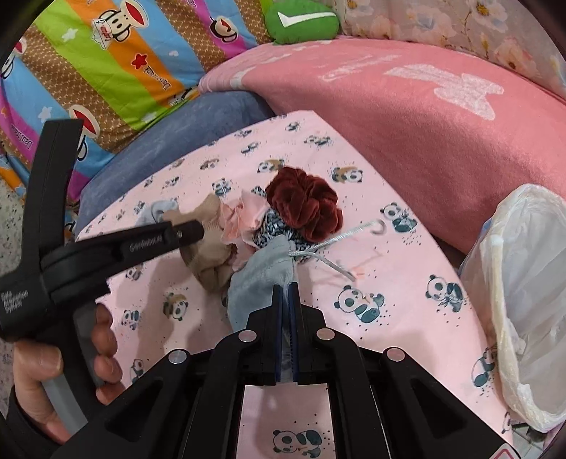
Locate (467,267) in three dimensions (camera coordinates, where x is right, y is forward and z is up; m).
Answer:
(0.186, 0.167, -0.036)

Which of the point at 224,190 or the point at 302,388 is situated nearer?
the point at 302,388

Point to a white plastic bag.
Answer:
(529, 292)

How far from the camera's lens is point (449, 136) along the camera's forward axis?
0.22 m

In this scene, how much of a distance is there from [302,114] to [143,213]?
305 millimetres

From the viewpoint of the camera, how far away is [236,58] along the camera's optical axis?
739mm

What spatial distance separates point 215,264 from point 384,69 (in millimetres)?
443

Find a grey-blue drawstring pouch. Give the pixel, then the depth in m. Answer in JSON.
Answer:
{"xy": [261, 277], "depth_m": 0.141}

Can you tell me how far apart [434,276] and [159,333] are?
0.25 meters

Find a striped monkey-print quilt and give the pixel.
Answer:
[104, 69]

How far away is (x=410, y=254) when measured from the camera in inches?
6.28

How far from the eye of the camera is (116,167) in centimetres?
58.2

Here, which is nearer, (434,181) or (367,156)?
(434,181)

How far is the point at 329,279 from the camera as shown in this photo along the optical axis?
169mm

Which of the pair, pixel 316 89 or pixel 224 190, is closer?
pixel 224 190

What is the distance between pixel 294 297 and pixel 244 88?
2.194 ft

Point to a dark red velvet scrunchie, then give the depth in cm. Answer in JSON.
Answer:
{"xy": [304, 204], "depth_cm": 16.5}

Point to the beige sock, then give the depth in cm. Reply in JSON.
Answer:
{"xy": [212, 256], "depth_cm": 17.0}

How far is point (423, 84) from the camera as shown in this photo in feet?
0.81

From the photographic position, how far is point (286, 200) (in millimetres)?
169

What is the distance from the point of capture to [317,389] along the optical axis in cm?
12.1

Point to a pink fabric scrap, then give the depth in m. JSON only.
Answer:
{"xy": [241, 216], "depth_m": 0.193}

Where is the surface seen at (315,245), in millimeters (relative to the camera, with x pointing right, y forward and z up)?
(27, 184, -13)
